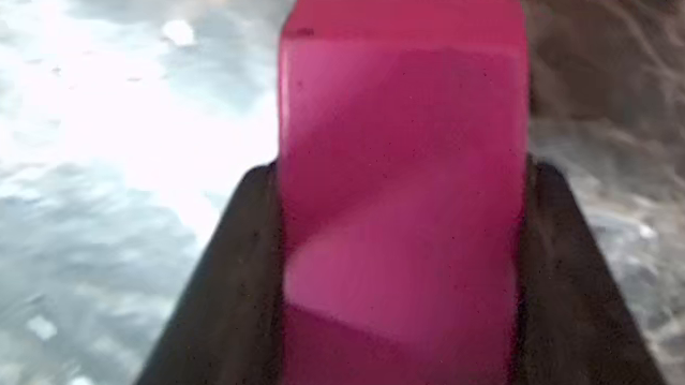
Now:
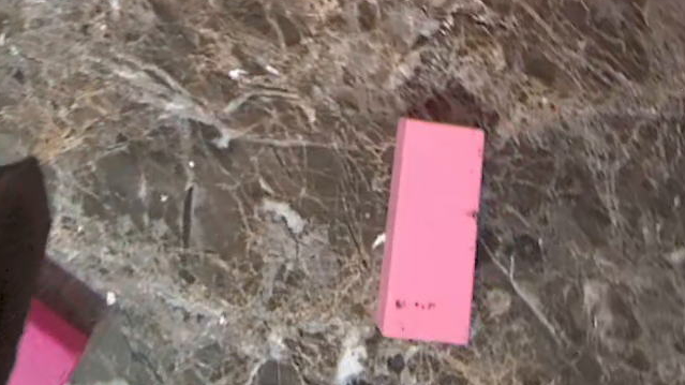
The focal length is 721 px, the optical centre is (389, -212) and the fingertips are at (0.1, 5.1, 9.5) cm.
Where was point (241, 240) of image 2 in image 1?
[651, 88]
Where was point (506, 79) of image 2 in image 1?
out of view
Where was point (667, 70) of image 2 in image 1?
out of view
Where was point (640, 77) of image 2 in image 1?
out of view
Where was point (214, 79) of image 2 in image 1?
out of view
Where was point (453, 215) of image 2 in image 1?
out of view
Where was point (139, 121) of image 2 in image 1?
out of view
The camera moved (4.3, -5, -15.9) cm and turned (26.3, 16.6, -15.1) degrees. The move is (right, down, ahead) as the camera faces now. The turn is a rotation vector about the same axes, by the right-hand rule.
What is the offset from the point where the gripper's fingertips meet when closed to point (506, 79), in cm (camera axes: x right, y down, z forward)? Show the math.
Match in image 1: out of view, so can't triangulate
Depth ≈ 27.5 cm
Right of the camera ≈ 4.5 cm
Down from the camera ≈ 10.4 cm
From the fingertips = (right, down, depth) - fingertips = (4.5, 10.4, 27.5) - (0.1, 5.1, 9.5) = (4.4, 5.3, 18.0) cm
Between the fingers? no
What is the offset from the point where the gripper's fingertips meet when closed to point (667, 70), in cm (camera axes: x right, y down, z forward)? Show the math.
Match in image 1: out of view, so can't triangulate
Depth ≈ 29.0 cm
Right of the camera ≈ 11.2 cm
Down from the camera ≈ 10.6 cm
From the fingertips = (right, down, depth) - fingertips = (11.2, 10.6, 29.0) - (0.1, 5.1, 9.5) = (11.1, 5.5, 19.5) cm
Between the fingers? no
